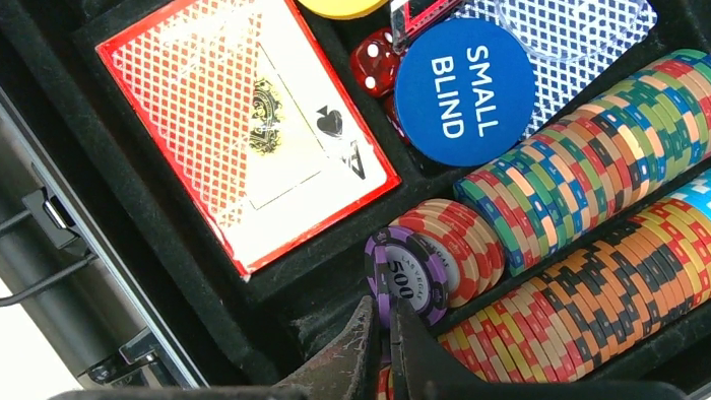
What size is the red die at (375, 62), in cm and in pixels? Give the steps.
True size ≈ 1.9 cm
Edges: (367, 38), (386, 94)
Apparent size = sqrt((386 - 367)^2 + (94 - 38)^2) = 59 px
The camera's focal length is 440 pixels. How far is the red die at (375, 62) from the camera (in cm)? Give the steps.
Distance = focal length * true size / apparent size = 440 * 1.9 / 59 = 14.2 cm
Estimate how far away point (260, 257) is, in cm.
15.4
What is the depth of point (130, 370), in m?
0.162
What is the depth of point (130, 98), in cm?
14.6
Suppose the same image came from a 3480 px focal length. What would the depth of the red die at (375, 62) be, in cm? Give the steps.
Distance = focal length * true size / apparent size = 3480 * 1.9 / 59 = 112.1 cm
